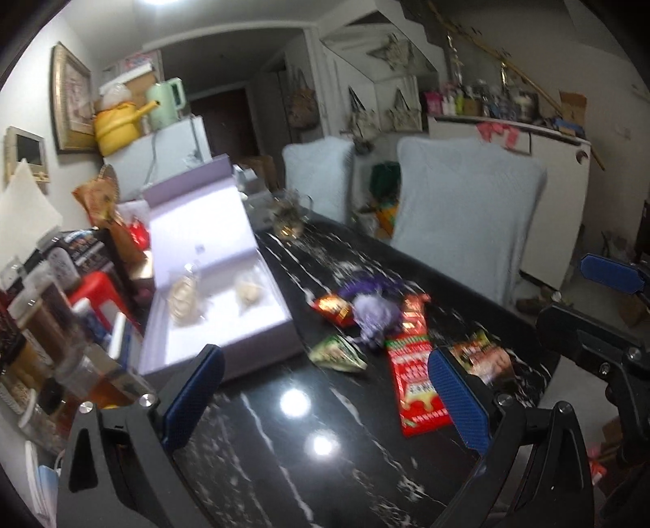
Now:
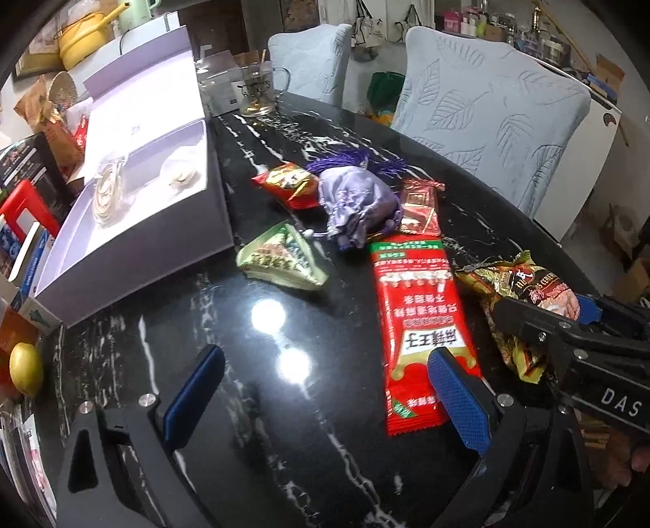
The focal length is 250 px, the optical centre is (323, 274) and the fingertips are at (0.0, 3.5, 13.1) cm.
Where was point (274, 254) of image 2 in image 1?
[335, 354]
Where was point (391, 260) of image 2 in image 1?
[397, 350]
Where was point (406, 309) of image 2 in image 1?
[407, 374]
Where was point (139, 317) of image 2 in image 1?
[239, 393]
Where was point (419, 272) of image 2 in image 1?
[414, 355]
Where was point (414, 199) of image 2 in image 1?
[411, 309]
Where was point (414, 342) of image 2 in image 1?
[413, 390]
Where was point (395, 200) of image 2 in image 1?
[398, 314]
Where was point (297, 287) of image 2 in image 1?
[349, 371]
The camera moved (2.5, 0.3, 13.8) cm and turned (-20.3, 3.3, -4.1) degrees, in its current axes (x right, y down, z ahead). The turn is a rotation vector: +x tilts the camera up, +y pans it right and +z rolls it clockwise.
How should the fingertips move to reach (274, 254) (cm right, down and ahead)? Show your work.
Same point in image 1: (335, 354)
Lens distortion: small
Corrected for the turn = (335, 354) rotated by (20.3, -3.3, 4.1) degrees = (318, 263)
Shift in x = 318 - 274 = 44 px
Pixels from centre = 318 - 323 = -5 px
Depth = (focal length * move right - pixels from centre * move ahead) / shift = (250 * 2.5 - (-5) * 13.8) / 44 = (625 - (-69)) / 44 = 694 / 44 = 15.8 cm
Right of the camera = (x - centre x) * depth / focal length = (274 - 323) * 15.8 / 250 = -3.1 cm
Down from the camera = (y - centre y) * depth / focal length = (254 - 274) * 15.8 / 250 = -1.3 cm
From the fingertips = (right, down, depth) - fingertips = (-3.1, -1.3, 15.8) - (0.0, 3.5, 13.1) = (-3.1, -4.8, 2.7) cm
Would closing now pinch that exact spot? no
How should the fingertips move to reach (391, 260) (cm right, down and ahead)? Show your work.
Same point in image 1: (397, 350)
Lens distortion: too large to triangulate
Estimated depth: about 15.9 cm
Right of the camera = (x - centre x) * depth / focal length = (391 - 323) * 15.9 / 250 = 4.3 cm
Down from the camera = (y - centre y) * depth / focal length = (260 - 274) * 15.9 / 250 = -0.9 cm
From the fingertips = (right, down, depth) - fingertips = (4.3, -0.9, 15.9) - (0.0, 3.5, 13.1) = (4.3, -4.4, 2.8) cm
Would closing now pinch that exact spot? no
